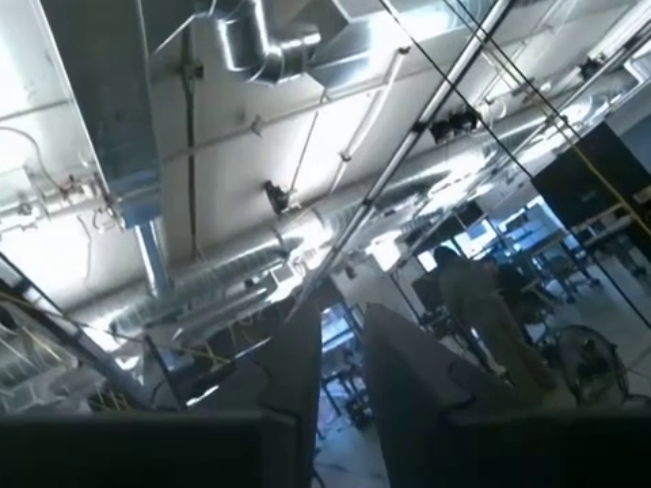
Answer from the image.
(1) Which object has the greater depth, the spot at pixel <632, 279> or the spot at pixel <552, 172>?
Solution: The spot at pixel <632, 279>
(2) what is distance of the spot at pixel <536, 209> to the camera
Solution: ~14.4ft
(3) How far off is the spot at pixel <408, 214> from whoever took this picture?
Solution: ~15.5ft
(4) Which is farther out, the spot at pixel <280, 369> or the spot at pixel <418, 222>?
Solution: The spot at pixel <418, 222>
